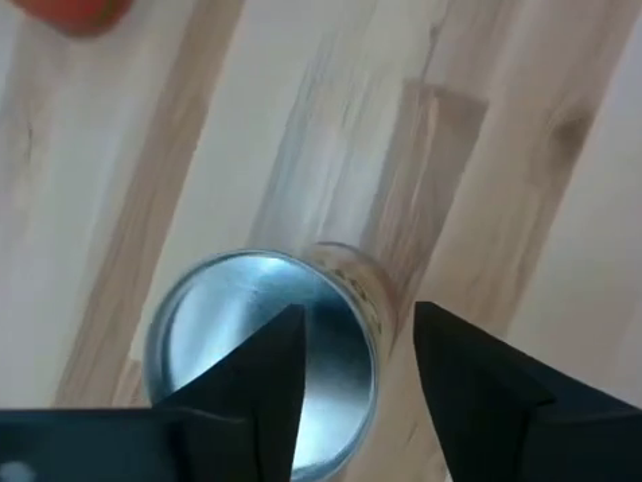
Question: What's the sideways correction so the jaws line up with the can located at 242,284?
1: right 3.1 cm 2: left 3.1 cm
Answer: 2

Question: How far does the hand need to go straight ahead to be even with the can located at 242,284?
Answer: 1.3 cm.

